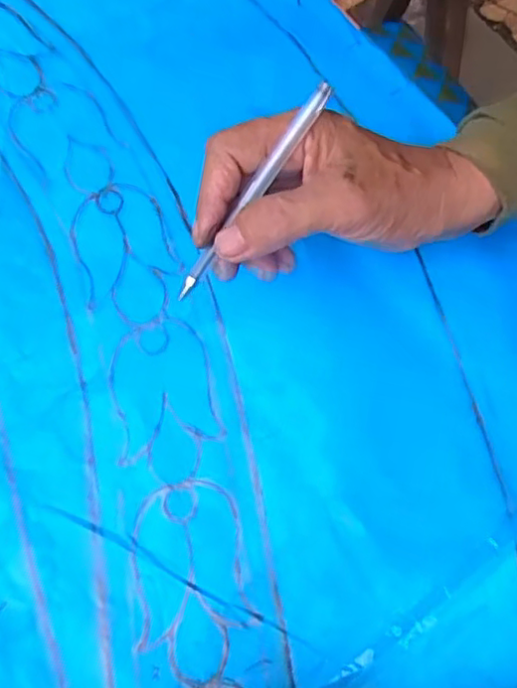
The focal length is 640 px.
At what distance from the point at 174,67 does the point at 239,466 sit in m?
0.276

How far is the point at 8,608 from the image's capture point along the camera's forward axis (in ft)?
1.149

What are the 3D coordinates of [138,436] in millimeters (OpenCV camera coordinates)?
(-66, 48, 375)

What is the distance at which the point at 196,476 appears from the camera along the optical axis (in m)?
0.370

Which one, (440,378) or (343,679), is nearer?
(343,679)

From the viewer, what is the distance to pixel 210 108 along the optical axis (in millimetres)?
428

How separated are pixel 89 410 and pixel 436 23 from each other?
1.885ft

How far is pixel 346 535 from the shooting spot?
14.08 inches

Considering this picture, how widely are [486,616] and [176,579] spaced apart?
159 millimetres

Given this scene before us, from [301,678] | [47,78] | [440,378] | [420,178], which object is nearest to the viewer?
[420,178]

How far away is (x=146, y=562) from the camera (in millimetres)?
359

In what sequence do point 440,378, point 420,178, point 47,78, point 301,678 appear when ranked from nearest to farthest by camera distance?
1. point 420,178
2. point 301,678
3. point 440,378
4. point 47,78

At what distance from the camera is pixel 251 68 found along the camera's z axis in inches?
17.17

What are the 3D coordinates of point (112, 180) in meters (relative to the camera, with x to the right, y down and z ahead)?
(-0.096, -0.109, 0.410)

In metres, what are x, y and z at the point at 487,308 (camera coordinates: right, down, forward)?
(0.142, -0.024, 0.391)

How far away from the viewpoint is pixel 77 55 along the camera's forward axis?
433mm

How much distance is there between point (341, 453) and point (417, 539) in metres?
0.057

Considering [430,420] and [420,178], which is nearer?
[420,178]

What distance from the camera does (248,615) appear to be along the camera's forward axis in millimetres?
352

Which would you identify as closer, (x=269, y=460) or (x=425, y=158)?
(x=425, y=158)

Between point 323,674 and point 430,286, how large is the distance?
0.215 meters

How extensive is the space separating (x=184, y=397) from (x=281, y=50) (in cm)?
25.5

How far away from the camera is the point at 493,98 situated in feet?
5.110
